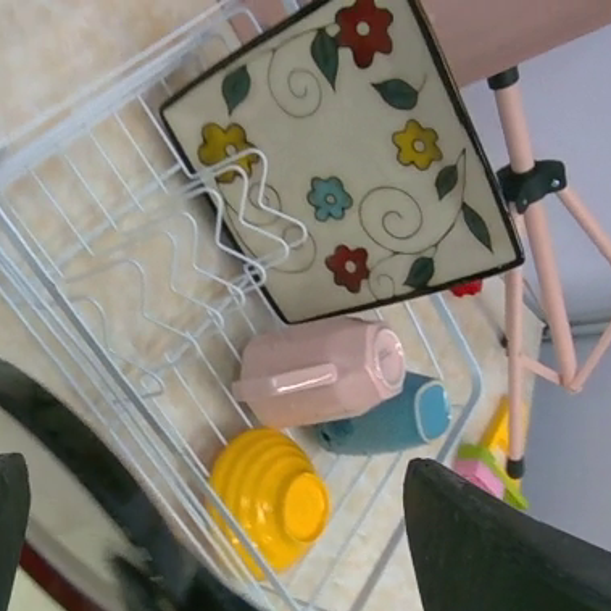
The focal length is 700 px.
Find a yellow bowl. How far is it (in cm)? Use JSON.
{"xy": [263, 479], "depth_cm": 53.8}
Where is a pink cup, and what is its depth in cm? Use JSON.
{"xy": [321, 374], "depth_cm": 51.2}
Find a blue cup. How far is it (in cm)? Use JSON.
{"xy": [411, 419], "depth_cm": 55.8}
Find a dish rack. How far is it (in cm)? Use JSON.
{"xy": [87, 232], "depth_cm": 52.3}
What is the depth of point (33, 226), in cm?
49.5
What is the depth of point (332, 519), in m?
0.678
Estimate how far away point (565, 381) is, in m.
0.782
